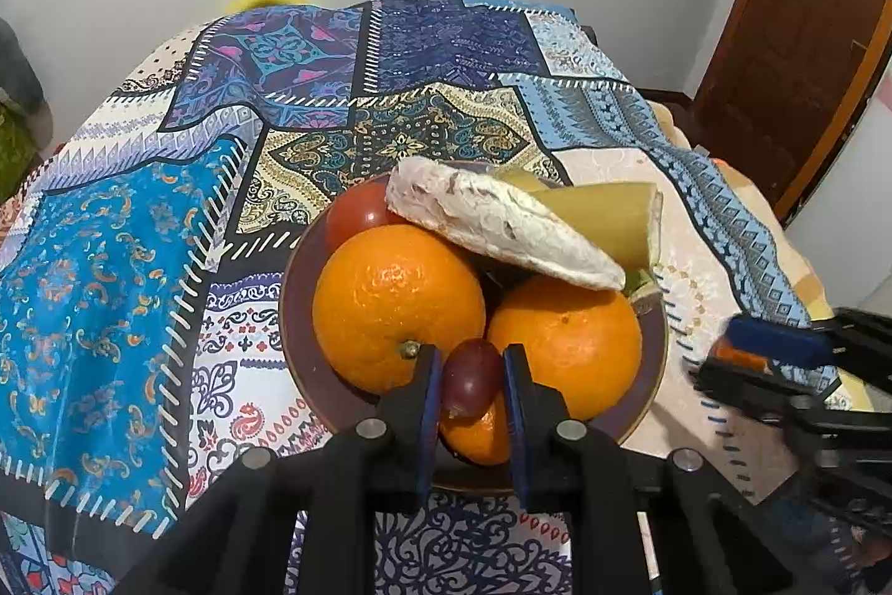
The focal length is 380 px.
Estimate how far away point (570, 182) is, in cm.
27.8
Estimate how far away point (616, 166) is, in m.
0.29
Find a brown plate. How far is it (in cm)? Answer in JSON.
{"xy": [341, 404], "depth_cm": 14.1}
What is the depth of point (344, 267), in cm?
12.4
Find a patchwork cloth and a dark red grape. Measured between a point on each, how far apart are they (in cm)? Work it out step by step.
Patchwork cloth: at (241, 95), depth ~ 25.7 cm
Dark red grape: at (472, 370), depth ~ 11.3 cm
Gap in the image plane ~ 26.1 cm
Depth gap = 25.7 - 11.3 = 14.4 cm
Distance = sqrt(gap in the image plane**2 + depth gap**2) = sqrt(26.1**2 + 14.4**2) = 29.8 cm
